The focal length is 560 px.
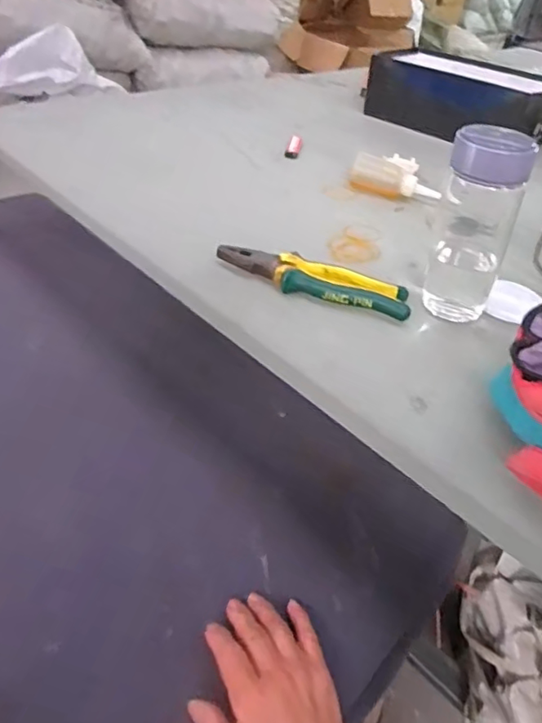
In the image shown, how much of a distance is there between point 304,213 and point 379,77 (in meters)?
0.496

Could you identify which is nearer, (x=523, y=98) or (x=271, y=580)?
(x=271, y=580)

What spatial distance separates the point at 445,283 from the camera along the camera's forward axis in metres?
0.521

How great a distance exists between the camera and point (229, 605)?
50.1 centimetres

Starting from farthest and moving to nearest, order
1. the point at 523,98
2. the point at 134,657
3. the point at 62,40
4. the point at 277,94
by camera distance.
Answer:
1. the point at 62,40
2. the point at 277,94
3. the point at 523,98
4. the point at 134,657

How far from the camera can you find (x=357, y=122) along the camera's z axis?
0.962 m

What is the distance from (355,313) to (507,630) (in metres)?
0.439

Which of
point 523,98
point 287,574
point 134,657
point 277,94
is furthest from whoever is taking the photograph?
point 277,94

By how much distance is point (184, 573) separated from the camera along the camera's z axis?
0.526m

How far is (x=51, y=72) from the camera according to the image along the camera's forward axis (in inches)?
79.86

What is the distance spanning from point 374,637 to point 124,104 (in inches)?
32.48

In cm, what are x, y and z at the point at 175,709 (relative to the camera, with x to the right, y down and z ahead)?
(-6.6, 24.4, 45.2)

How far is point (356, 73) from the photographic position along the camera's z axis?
4.051 feet

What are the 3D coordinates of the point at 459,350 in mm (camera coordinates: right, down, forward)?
(170, -14, 488)

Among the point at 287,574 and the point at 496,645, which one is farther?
the point at 496,645

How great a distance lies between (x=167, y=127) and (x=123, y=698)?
765 millimetres

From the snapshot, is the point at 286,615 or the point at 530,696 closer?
the point at 286,615

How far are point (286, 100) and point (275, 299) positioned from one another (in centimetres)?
62.1

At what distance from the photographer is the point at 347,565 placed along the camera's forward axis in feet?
1.746

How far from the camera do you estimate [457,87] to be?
90.5cm

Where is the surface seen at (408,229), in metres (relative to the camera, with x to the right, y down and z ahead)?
(0.173, -0.169, 0.667)

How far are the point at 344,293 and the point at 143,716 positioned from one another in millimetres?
360

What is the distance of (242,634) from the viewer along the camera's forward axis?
1.549 ft
